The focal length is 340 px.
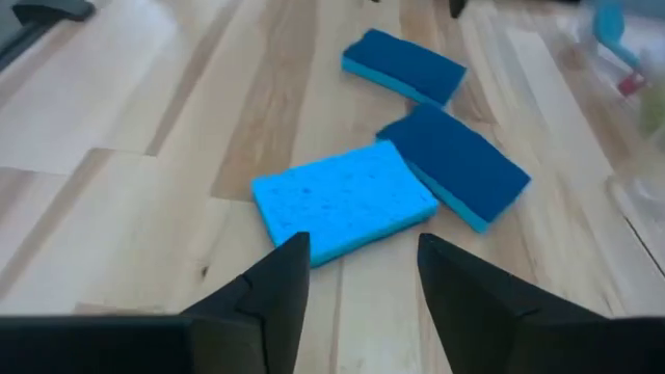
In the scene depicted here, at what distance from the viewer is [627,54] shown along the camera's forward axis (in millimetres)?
391

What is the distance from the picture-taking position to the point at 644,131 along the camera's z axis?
1.107ft

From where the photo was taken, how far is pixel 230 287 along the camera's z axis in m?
0.069

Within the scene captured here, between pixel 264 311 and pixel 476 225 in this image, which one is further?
pixel 476 225

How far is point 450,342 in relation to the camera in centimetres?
8.4

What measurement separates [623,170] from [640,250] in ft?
0.224

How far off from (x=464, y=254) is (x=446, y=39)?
36.9cm

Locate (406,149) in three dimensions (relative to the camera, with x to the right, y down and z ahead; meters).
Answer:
(0.056, -0.030, 0.253)

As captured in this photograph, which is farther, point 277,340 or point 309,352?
point 309,352

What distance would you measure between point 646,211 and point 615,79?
0.691 ft

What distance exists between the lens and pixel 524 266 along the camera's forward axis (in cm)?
22.1

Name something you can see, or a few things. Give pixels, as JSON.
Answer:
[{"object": "light sponge", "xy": [347, 203]}]

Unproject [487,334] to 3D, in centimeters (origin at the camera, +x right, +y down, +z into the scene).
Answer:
(3.1, 2.9, 6.7)

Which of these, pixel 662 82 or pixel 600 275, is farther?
pixel 662 82

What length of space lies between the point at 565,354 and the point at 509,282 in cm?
2.4

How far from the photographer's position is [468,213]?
0.231m

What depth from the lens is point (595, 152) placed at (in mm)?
303

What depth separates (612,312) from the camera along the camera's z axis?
0.211 meters
